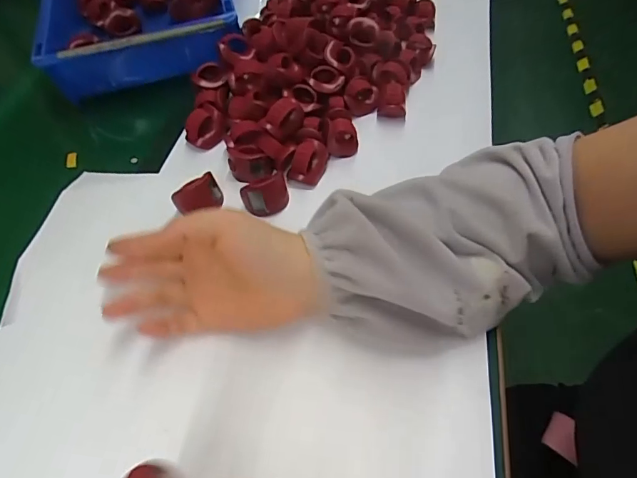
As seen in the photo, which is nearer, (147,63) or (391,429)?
(391,429)

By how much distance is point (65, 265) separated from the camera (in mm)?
362

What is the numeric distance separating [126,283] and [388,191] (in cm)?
20.7

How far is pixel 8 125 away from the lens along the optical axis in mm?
706

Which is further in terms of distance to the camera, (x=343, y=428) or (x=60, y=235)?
(x=60, y=235)

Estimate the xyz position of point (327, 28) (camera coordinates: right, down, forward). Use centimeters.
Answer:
(1.0, -23.7, 48.7)

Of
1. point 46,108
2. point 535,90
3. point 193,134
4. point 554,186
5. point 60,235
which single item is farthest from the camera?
point 535,90

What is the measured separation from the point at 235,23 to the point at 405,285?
1.144 feet

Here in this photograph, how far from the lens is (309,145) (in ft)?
1.279

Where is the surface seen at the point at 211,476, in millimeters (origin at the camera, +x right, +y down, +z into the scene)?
(-67, 150, 277)

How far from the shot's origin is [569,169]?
290 mm

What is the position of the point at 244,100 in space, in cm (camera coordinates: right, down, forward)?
(-7.3, -13.6, 43.1)

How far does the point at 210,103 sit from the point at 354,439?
32.9cm

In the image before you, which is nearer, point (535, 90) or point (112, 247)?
point (112, 247)

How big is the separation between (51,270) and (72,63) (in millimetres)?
229

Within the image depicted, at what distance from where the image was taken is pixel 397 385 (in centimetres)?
31.2

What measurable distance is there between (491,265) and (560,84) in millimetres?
1582

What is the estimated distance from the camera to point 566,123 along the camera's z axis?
1.641 metres

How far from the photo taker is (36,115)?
2.245 ft

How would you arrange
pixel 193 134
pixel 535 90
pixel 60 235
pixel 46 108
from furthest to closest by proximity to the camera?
1. pixel 535 90
2. pixel 46 108
3. pixel 193 134
4. pixel 60 235

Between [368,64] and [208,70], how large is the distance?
16.5 centimetres

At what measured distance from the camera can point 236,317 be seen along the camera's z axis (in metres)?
0.301

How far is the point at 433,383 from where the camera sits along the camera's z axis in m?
0.309
